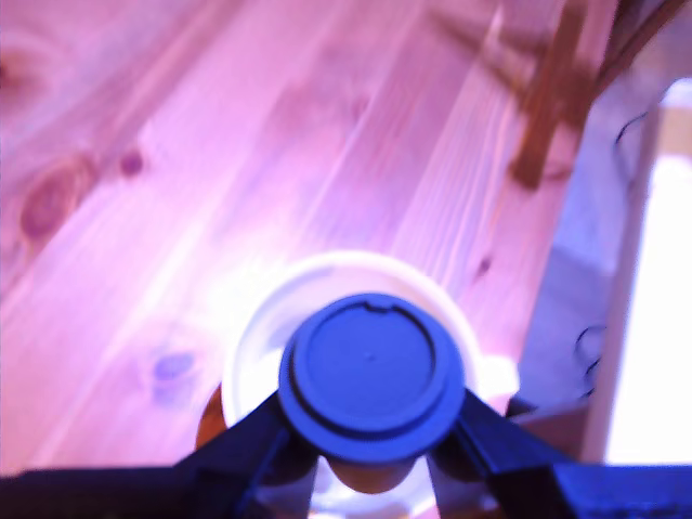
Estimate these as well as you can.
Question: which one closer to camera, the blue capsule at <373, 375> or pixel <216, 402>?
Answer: blue capsule at <373, 375>

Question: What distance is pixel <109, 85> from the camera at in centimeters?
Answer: 25.6

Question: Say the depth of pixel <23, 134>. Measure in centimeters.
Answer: 23.5

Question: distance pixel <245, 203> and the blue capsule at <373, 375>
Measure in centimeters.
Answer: 17.8

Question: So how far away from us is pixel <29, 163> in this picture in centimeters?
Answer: 23.1

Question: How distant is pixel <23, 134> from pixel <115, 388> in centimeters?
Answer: 13.0

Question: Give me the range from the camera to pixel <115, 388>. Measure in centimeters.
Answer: 20.7

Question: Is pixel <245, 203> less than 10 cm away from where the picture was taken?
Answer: No

